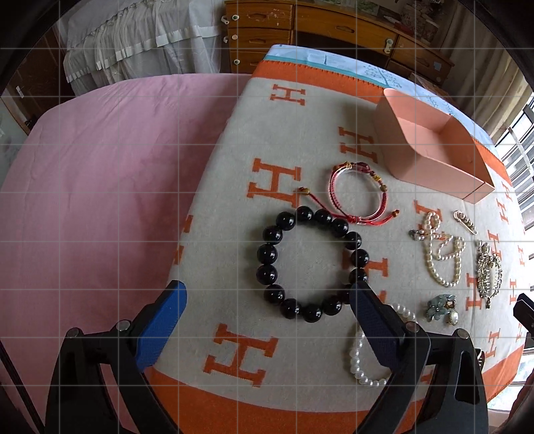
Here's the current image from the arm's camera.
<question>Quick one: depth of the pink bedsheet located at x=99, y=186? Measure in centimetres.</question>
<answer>33</answer>
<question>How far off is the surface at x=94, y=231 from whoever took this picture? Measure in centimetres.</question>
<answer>30</answer>
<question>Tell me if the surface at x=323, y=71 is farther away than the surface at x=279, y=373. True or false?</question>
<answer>true</answer>
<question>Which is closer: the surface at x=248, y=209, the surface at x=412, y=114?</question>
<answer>surface at x=248, y=209</answer>
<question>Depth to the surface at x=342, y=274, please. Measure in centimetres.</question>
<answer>15</answer>
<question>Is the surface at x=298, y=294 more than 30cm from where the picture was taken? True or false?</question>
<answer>false</answer>
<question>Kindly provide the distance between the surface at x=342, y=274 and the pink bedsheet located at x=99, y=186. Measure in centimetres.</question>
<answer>47</answer>
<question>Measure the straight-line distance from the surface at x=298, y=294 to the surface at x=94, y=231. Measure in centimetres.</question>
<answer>39</answer>
